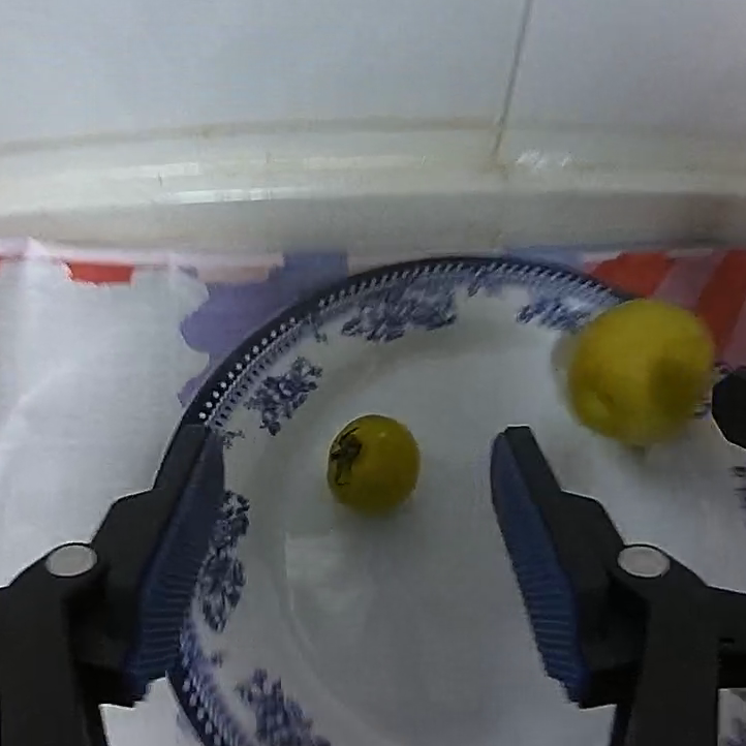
Q: Quick one: is the yellow fruit at (372,456) under 1 cm wide?
A: No.
Q: So how far is the blue-rimmed white plate at (361,676) from the yellow fruit at (372,456)? Give it in cm. Roughly is fine.
A: 6 cm.
